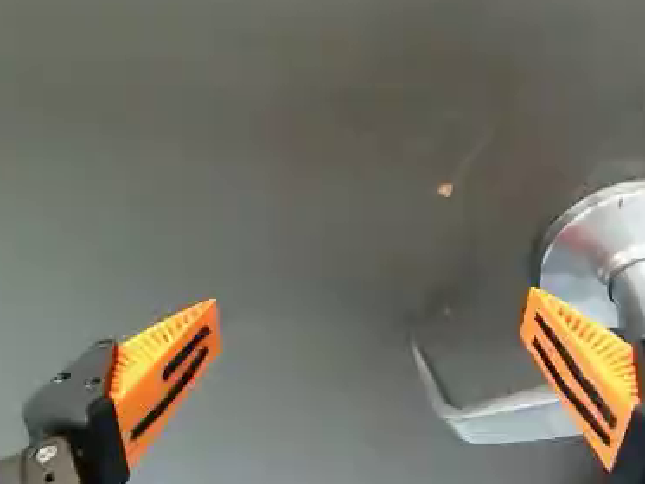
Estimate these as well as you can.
| the point at (599,415) or the point at (301,448) in front | the point at (599,415) |
| the point at (590,111) or the point at (185,239) in front | the point at (590,111) |
| the point at (151,412) or the point at (549,189) in front | the point at (151,412) |
| the point at (635,52) camera distance | 5.3 in |
| measured distance the point at (185,239) to the point at (301,448) | 7.7 in |
